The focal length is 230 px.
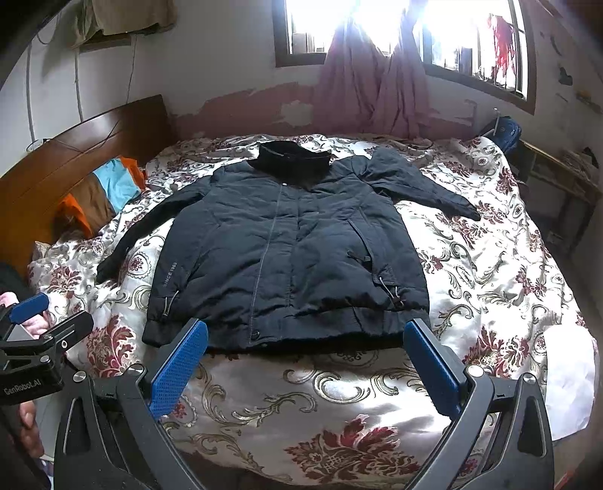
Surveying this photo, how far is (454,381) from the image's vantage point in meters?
0.062

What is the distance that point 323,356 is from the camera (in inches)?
11.82

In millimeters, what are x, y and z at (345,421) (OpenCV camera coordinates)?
(50, 202, 224)

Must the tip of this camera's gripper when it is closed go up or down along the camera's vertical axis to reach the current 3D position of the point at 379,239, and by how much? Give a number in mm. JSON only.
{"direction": "up", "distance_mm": 63}

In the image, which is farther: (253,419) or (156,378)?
(253,419)

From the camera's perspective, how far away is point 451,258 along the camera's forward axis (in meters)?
0.410

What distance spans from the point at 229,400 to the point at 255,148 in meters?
1.087

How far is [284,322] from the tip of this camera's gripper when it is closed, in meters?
0.181

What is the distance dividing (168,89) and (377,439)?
6.303 feet

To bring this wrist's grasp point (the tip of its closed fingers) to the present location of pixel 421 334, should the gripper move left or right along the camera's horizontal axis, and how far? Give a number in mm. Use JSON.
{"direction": "right", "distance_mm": 53}

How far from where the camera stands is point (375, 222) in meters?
0.452

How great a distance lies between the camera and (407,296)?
30.8 centimetres

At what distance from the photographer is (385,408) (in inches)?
8.86

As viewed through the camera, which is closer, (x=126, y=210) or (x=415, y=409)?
(x=415, y=409)

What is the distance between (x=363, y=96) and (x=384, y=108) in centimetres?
13.1

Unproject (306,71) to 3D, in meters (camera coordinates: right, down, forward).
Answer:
(0.013, -1.044, 1.018)

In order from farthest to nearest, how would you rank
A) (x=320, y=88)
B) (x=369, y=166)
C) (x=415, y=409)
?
(x=320, y=88) > (x=369, y=166) > (x=415, y=409)

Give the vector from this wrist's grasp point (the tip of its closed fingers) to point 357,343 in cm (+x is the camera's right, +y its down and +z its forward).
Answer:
(7.0, 8.3, 15.8)

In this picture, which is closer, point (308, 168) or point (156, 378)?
point (156, 378)

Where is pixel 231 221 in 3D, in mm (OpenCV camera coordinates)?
(-162, -72, 494)

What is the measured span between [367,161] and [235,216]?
431 millimetres

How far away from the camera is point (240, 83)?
1.097m

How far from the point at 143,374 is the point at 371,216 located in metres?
0.474

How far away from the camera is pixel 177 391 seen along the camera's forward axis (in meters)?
0.076

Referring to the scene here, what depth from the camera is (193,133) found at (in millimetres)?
1347

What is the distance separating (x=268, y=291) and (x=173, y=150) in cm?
135.6

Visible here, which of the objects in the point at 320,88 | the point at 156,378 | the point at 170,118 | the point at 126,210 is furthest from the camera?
the point at 170,118
